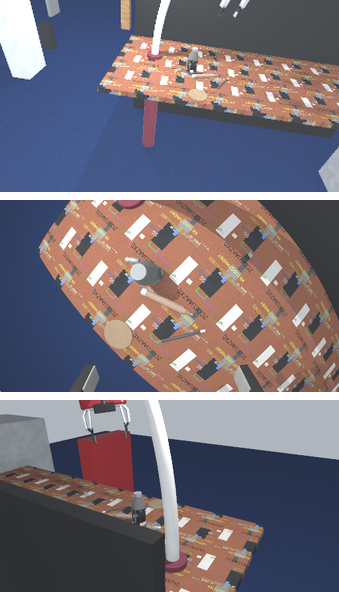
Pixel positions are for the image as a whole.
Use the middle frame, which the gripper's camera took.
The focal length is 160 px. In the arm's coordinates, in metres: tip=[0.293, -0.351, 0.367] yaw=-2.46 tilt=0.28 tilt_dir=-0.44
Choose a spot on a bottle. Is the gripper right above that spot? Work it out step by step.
Bottle: at (146, 273)
Where the gripper would land: (181, 308)
Gap right in the image ≈ -0.058 m
Gap up in the image ≈ 0.082 m
Image right, in the arm's axes = (cos(yaw), sin(yaw)) = (cos(-2.46), sin(-2.46)) = (-0.777, -0.630)
Image up, in the arm's axes = (-sin(yaw), cos(yaw)) = (0.630, -0.777)
Move = gap right × image right + gap up × image up = -0.058 × (-0.777, -0.630) + 0.082 × (0.630, -0.777) = (0.097, -0.027) m
Target = tip + move = (0.293, -0.351) + (0.097, -0.027) = (0.390, -0.378) m
Length of the move = √(0.097² + (-0.027)²) = 0.101 m
Lined up (within 0.02 m)? 0.101 ≥ 0.02, so no
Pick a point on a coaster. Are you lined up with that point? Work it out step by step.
Coaster: at (118, 334)
Where the gripper would land: (181, 308)
Gap right in the image ≈ -0.178 m
Gap up in the image ≈ -0.083 m
Image right, in the arm's axes = (cos(yaw), sin(yaw)) = (cos(-2.46), sin(-2.46)) = (-0.777, -0.630)
Image up, in the arm's axes = (-sin(yaw), cos(yaw)) = (0.630, -0.777)
Move = gap right × image right + gap up × image up = -0.178 × (-0.777, -0.630) + (-0.083) × (0.630, -0.777) = (0.086, 0.177) m
Target = tip + move = (0.293, -0.351) + (0.086, 0.177) = (0.379, -0.174) m
Length of the move = √(0.086² + 0.177²) = 0.197 m
Lined up (within 0.02 m)? 0.197 ≥ 0.02, so no
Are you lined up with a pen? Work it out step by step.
Pen: at (181, 336)
Where the gripper would land: (181, 308)
Gap right in the image ≈ 0.004 m
Gap up in the image ≈ -0.076 m
Image right, in the arm's axes = (cos(yaw), sin(yaw)) = (cos(-2.46), sin(-2.46)) = (-0.777, -0.630)
Image up, in the arm's axes = (-sin(yaw), cos(yaw)) = (0.630, -0.777)
Move = gap right × image right + gap up × image up = 0.004 × (-0.777, -0.630) + (-0.076) × (0.630, -0.777) = (-0.051, 0.057) m
Target = tip + move = (0.293, -0.351) + (-0.051, 0.057) = (0.242, -0.294) m
Length of the move = √((-0.051)² + 0.057²) = 0.076 m
Lined up (within 0.02 m)? 0.076 ≥ 0.02, so no
